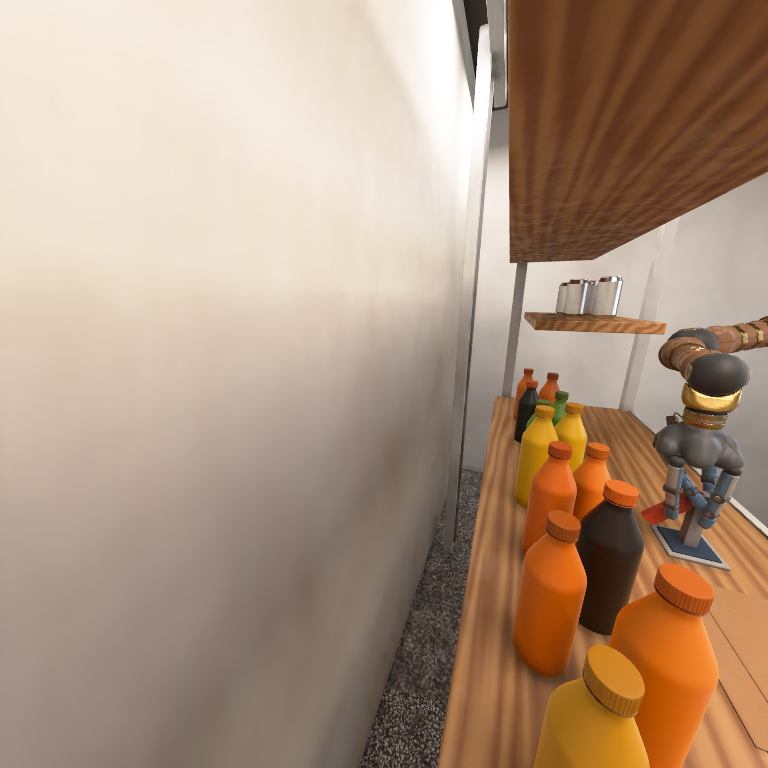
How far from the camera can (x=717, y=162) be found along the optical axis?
416 mm

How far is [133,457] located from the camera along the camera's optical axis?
0.833 ft

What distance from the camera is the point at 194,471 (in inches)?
12.11

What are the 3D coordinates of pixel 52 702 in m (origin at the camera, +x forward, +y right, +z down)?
(0.221, -0.245, 0.235)

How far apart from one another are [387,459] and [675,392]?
2111mm

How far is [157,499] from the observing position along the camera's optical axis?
0.276 metres

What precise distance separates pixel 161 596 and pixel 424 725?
124.5 cm

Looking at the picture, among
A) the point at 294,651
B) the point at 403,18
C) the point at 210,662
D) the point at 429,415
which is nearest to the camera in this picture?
the point at 210,662

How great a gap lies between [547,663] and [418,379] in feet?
2.629

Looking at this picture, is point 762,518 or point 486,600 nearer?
point 486,600

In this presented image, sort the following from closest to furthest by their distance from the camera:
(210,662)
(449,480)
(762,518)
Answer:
(210,662) < (449,480) < (762,518)

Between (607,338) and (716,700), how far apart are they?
1.992 m

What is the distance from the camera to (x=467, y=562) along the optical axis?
1646 millimetres

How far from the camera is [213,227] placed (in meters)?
0.299

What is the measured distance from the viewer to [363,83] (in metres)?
0.533

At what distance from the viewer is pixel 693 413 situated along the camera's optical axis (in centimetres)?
58.3

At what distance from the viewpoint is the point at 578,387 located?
2094 mm

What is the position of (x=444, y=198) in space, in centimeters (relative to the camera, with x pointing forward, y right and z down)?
(118.4, 23.9, -73.3)

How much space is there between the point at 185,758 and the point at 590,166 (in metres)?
0.900

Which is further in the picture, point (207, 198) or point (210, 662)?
point (210, 662)

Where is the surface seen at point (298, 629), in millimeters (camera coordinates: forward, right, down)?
(522, -149, 428)

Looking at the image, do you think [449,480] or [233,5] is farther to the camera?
[449,480]

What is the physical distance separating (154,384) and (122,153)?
178mm
